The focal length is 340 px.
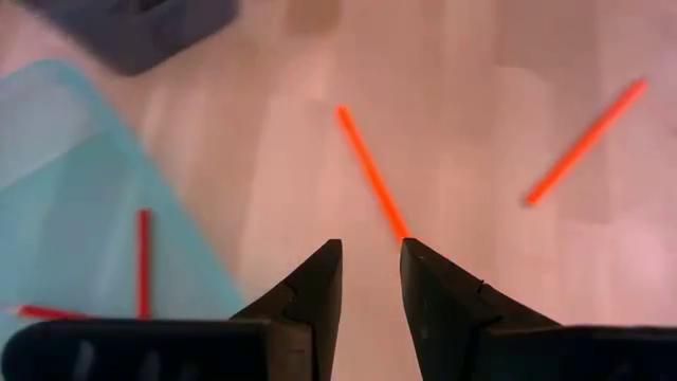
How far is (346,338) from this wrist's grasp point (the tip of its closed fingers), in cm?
15.2

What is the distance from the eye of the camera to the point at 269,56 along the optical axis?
11.31 inches

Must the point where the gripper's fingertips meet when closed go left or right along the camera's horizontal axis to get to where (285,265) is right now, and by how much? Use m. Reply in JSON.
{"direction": "left", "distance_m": 0.051}

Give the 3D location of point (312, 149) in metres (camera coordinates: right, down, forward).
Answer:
(-0.023, -0.035, 0.270)

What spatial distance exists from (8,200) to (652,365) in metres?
0.346

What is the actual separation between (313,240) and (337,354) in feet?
0.262

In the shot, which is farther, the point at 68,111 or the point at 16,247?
the point at 68,111

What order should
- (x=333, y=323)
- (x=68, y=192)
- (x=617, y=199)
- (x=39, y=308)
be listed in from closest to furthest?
1. (x=333, y=323)
2. (x=39, y=308)
3. (x=68, y=192)
4. (x=617, y=199)

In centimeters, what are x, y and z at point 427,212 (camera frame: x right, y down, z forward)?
(6.6, 1.4, 26.3)

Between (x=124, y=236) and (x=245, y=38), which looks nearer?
(x=124, y=236)

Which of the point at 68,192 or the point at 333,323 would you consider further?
the point at 68,192

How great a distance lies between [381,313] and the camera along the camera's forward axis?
243 mm

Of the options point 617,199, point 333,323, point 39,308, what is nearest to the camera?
point 333,323

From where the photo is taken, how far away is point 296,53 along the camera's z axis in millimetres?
289

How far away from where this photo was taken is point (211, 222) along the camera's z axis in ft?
0.825

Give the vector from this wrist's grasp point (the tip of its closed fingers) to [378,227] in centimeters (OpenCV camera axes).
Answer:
(1.7, 0.5, 14.8)

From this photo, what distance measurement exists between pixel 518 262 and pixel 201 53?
0.997ft

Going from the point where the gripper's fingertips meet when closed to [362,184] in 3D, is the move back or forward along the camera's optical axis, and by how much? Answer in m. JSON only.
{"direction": "forward", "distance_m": 0.156}

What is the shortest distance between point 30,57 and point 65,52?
26mm

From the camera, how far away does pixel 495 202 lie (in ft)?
0.879

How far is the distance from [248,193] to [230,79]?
9.8 cm

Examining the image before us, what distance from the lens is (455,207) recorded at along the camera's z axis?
0.265 m

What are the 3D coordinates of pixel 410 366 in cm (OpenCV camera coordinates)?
(4.8, 11.9, 23.5)

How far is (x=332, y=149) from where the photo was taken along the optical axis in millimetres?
271

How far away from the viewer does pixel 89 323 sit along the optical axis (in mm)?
36

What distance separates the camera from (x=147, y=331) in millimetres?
35

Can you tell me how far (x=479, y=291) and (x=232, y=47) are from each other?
0.943ft
